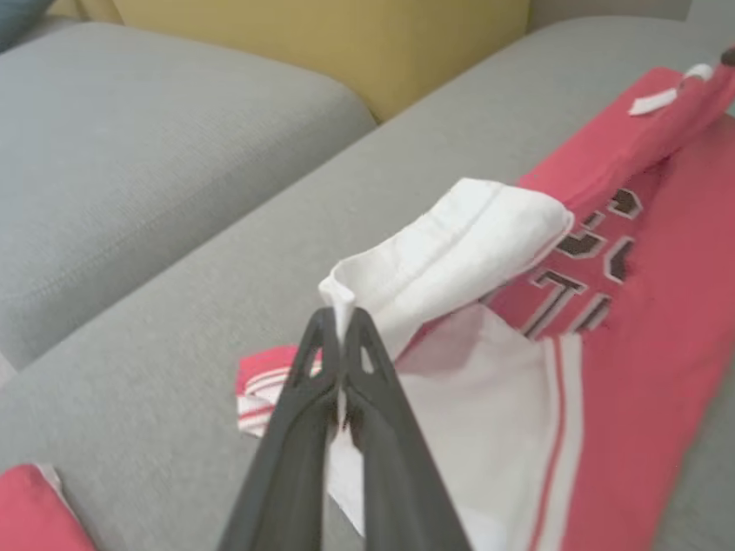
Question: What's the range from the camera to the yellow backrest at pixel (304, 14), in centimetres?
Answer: 65.8 cm, roughly.

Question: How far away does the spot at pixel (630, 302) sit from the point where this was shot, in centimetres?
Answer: The spot at pixel (630, 302) sits about 23.7 cm away.

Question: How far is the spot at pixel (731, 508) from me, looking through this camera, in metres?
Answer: Roughly 0.181 m.

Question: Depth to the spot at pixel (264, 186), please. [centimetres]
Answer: It's about 52.8 cm away.

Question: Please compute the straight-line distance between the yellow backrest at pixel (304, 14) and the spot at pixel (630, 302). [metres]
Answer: About 0.642 m, straight-line.

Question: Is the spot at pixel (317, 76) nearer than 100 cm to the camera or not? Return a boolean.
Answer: True

